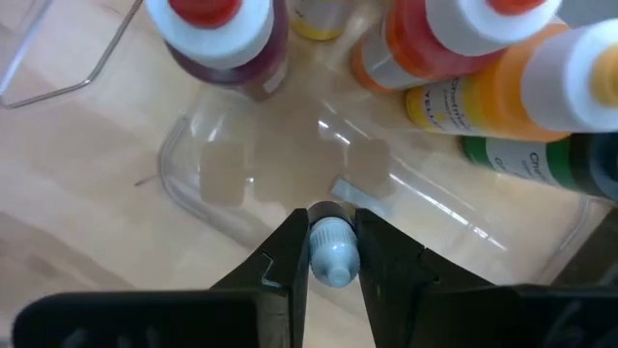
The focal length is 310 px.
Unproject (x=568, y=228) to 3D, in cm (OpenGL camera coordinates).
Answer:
(16.1, -3.4, -19.1)

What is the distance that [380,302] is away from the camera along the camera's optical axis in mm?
82

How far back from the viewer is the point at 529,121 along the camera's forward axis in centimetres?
9.1

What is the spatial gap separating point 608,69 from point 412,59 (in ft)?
0.153

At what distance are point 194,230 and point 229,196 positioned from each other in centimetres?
2.8

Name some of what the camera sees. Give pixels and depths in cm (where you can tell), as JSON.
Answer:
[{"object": "tiny pale-capped food coloring bottle", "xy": [334, 248], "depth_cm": 9.1}, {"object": "clear plastic bin", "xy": [240, 209]}]

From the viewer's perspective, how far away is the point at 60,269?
175mm

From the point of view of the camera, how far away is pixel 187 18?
0.212 ft

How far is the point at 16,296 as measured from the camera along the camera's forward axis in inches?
6.92

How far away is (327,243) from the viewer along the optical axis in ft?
0.305

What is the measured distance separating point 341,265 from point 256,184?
95 mm

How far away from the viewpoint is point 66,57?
15.8 cm

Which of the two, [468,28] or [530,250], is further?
[530,250]

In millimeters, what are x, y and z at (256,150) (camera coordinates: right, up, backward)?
(-27, 12, -172)

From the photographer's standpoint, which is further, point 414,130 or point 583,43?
point 414,130

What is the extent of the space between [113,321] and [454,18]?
8.7 cm

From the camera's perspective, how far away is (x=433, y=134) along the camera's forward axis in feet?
0.580
